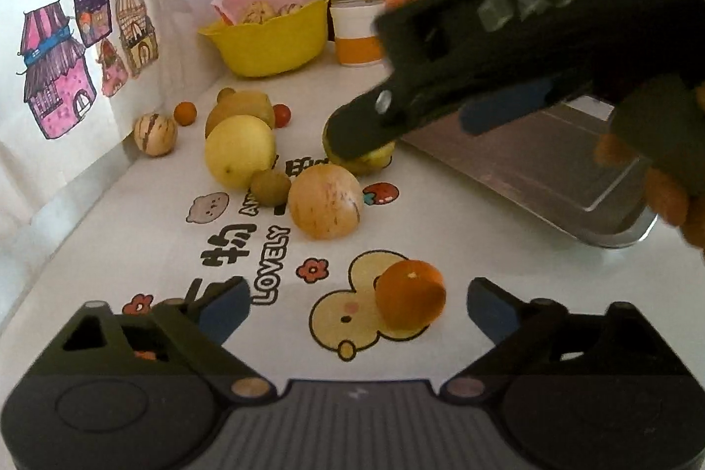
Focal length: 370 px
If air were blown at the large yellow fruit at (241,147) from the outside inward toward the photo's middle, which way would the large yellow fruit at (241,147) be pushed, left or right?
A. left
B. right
B
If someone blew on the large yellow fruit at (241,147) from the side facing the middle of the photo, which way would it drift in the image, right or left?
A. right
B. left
B
